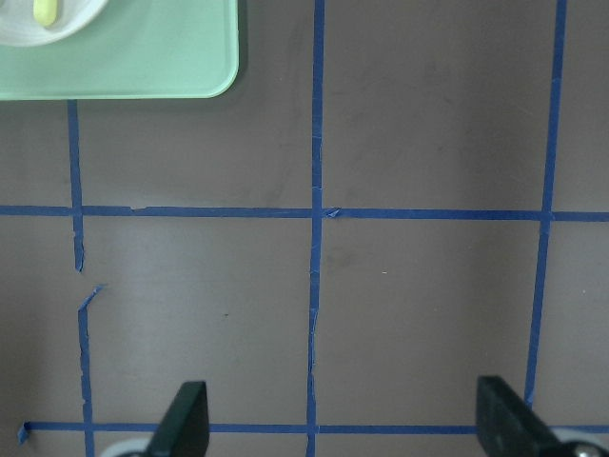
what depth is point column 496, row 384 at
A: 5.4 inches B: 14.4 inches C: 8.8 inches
A
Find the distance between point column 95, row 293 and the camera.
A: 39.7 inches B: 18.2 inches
B
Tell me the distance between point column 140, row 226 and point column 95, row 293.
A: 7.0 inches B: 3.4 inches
B
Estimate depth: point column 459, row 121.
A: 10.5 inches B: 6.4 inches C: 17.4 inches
C
